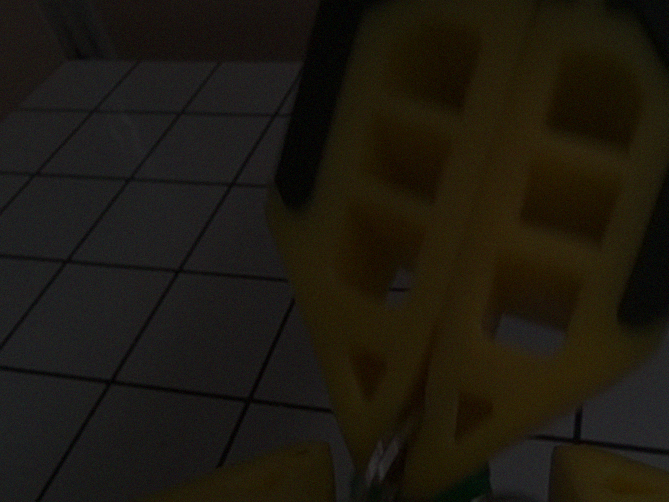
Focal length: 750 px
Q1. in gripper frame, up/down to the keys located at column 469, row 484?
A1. down 0.1 inches

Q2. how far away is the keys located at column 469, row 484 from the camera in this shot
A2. 3.8 inches

